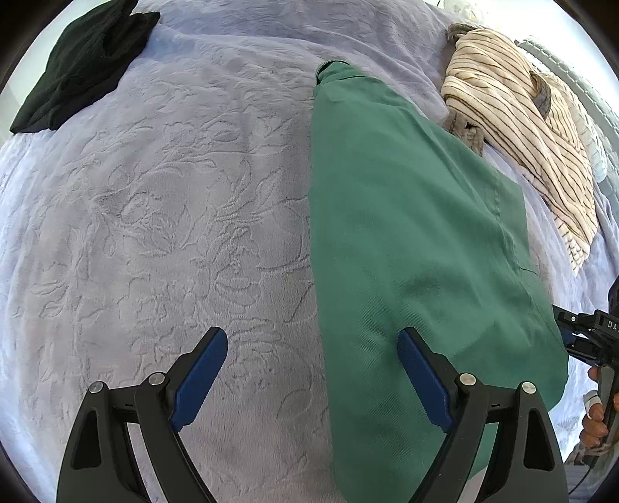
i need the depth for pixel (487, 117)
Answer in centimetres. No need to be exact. 24 centimetres.
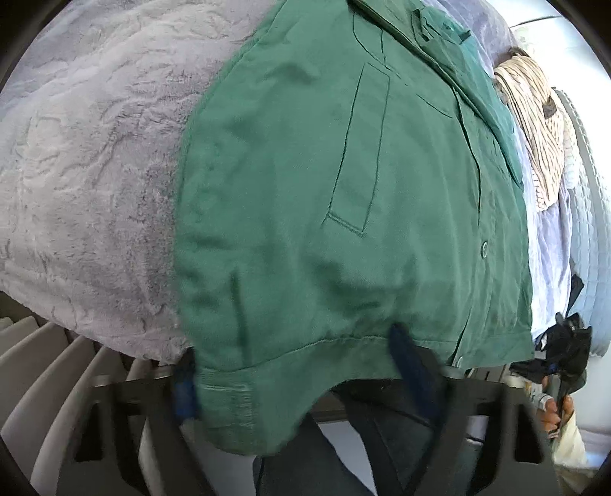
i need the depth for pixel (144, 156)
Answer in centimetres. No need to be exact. 9 centimetres.
